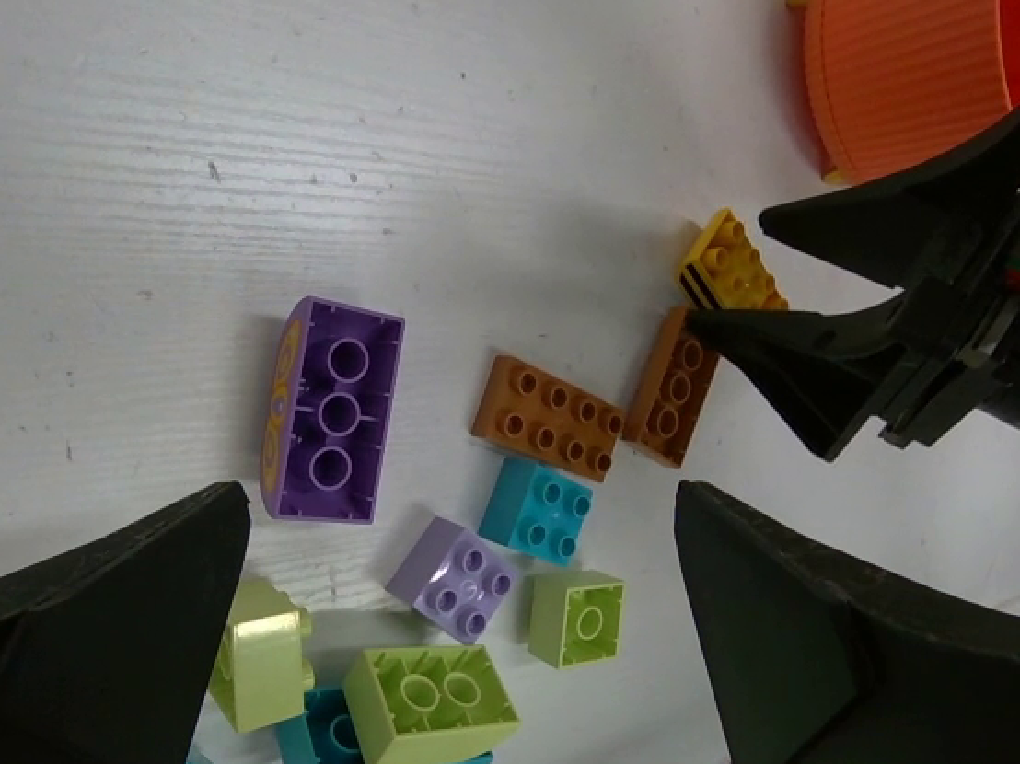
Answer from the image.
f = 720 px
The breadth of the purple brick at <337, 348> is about 1.4 inches.
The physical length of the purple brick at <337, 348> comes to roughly 2.5 inches.
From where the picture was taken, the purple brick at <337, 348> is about 8.5 inches away.
